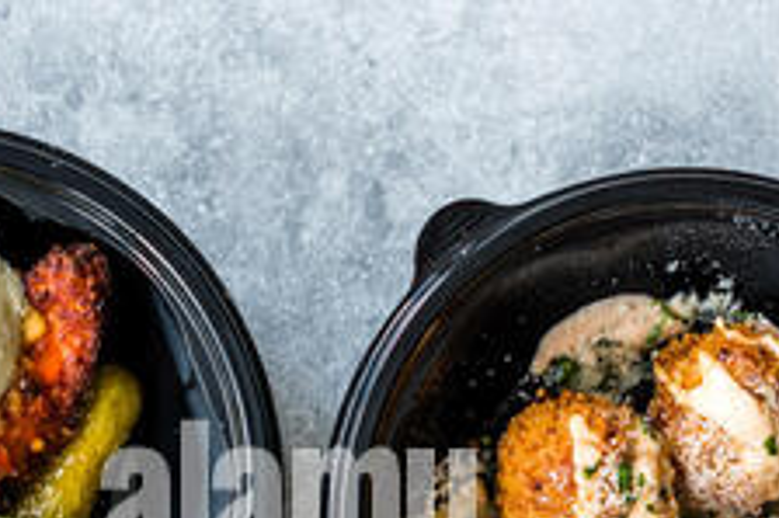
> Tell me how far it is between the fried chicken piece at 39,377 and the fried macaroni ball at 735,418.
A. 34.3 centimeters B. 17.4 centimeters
B
